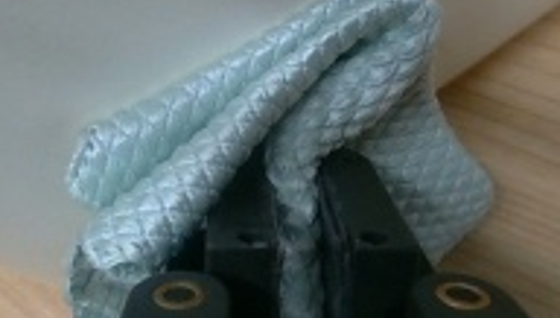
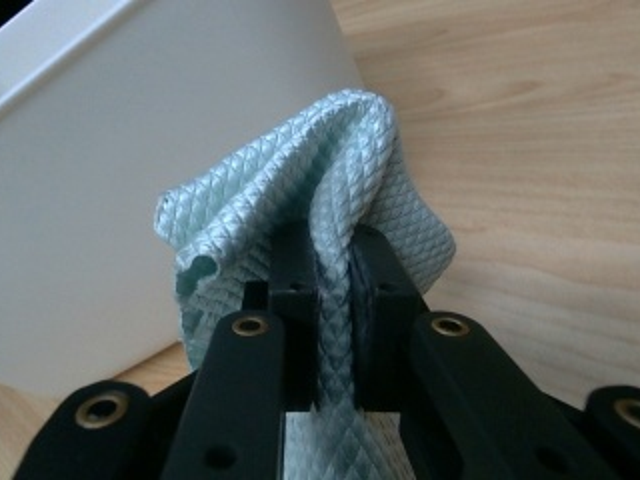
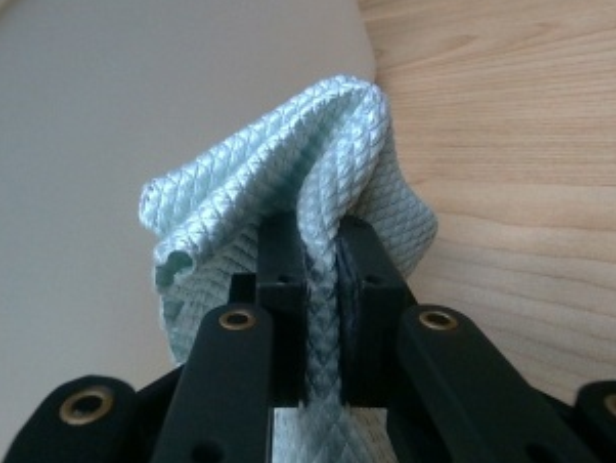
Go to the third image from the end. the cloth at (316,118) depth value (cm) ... 9.7
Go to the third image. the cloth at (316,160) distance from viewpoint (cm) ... 10.3
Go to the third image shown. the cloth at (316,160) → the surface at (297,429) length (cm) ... 5.7
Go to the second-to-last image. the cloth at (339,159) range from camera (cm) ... 10.1
